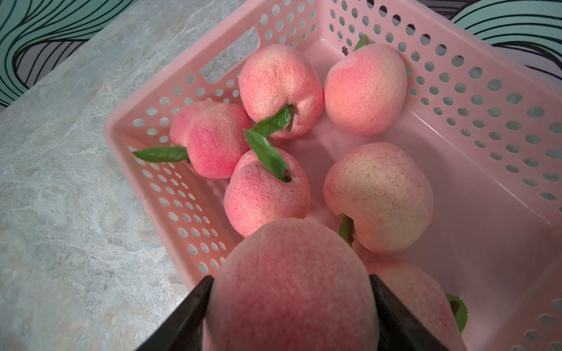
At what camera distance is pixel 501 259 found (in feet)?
0.56

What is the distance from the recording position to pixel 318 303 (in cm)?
6.7

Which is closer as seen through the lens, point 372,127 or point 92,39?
point 372,127

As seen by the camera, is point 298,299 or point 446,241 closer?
point 298,299

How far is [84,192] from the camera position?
0.26m

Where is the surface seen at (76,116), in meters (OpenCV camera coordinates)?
(-0.316, -0.081, 0.299)

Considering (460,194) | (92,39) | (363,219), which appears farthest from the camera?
(92,39)

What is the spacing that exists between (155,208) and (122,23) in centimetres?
38.4

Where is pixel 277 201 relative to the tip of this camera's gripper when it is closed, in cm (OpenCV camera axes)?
(-0.6, -3.1, 5.6)

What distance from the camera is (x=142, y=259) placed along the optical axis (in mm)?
225

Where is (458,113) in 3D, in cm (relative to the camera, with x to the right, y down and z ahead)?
(15.3, -4.9, 17.3)

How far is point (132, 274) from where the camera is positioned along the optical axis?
0.727 feet

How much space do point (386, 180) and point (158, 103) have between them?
0.20 m

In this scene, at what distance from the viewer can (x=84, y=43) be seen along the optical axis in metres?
0.36

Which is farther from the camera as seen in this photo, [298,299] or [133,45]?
[133,45]

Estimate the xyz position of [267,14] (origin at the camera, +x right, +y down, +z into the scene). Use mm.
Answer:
(-17, -145, 191)

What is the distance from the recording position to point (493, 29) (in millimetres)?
218

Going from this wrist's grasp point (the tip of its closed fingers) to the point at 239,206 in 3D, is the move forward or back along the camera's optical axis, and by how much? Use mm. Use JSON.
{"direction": "forward", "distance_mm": 59}

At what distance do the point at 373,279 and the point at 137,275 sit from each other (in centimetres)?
25.2

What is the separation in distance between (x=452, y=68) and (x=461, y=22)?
144 mm

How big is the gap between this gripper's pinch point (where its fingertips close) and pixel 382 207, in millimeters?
84

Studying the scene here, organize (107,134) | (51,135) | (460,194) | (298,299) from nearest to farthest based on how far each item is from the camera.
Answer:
(298,299) → (107,134) → (460,194) → (51,135)

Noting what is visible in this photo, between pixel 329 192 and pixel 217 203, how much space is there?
12.1cm

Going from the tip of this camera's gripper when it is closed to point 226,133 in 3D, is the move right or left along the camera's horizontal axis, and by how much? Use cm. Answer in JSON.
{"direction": "left", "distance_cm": 5.2}

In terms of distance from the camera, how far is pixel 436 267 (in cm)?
17.6

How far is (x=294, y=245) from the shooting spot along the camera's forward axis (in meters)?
0.08

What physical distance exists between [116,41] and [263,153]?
376mm
